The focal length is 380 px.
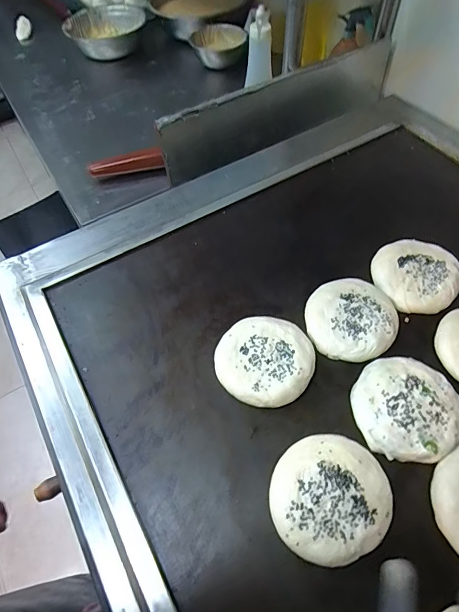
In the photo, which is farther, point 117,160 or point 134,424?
point 117,160

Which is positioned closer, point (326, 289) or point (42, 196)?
point (326, 289)

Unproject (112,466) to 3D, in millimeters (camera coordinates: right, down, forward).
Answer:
(-135, 185, 436)

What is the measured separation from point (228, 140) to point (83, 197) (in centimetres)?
33.8

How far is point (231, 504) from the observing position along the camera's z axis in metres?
0.41

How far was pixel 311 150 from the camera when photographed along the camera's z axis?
2.403ft

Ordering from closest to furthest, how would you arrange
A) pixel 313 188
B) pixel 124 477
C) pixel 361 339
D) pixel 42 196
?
pixel 124 477 < pixel 361 339 < pixel 313 188 < pixel 42 196

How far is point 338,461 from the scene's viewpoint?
408mm

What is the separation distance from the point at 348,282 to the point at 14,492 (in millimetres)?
1363

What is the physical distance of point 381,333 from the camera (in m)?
0.49

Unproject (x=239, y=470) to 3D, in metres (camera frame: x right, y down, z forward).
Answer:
(0.011, 0.189, 0.433)

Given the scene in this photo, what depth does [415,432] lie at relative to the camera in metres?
0.42

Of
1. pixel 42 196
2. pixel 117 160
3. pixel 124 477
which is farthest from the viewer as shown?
pixel 42 196

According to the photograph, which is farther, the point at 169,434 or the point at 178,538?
the point at 169,434

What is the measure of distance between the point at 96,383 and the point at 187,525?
20.9cm

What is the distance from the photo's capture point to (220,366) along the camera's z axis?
1.588 ft

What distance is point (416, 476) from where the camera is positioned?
0.42m

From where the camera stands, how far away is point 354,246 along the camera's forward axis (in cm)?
58.5

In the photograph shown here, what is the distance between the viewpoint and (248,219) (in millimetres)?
645

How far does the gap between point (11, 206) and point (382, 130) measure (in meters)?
2.04

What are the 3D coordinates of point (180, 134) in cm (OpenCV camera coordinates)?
(-9.3, -32.5, 71.9)

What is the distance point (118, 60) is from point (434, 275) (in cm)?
110.9

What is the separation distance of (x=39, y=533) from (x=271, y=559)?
122.9 cm
